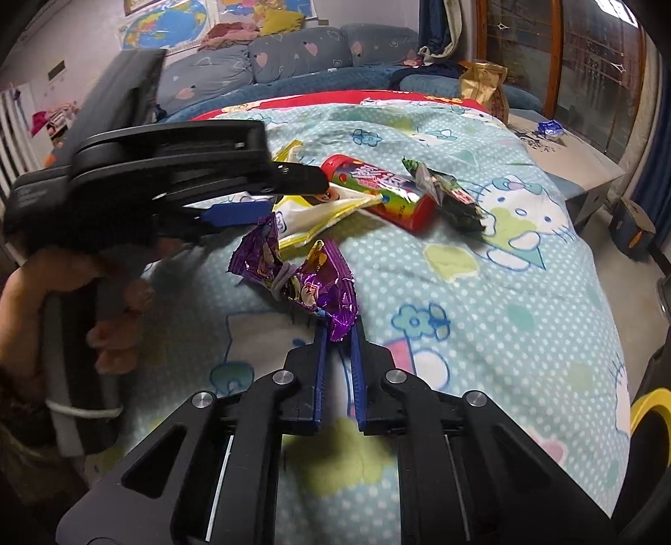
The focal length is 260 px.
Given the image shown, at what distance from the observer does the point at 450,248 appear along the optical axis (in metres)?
0.152

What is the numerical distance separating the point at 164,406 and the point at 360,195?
173mm

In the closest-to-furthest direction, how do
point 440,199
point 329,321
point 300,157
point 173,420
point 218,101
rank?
point 173,420, point 329,321, point 440,199, point 300,157, point 218,101

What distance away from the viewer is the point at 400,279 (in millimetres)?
139

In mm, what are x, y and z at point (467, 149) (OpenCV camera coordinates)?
(133, -124, 218)

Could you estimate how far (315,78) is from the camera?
5.093ft

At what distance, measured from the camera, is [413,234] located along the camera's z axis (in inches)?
6.37

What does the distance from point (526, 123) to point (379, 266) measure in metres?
1.233

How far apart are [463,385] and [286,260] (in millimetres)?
120

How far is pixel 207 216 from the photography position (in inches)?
6.22

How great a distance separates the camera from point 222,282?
156mm

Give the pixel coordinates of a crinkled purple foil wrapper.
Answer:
(301, 277)

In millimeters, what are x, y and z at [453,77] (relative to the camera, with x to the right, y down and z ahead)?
(857, -1404, 1339)

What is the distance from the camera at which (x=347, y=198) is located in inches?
6.45

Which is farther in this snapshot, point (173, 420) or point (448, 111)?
point (448, 111)

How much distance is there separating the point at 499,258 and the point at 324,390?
0.132 metres

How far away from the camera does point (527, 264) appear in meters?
0.138

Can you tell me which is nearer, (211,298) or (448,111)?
(211,298)
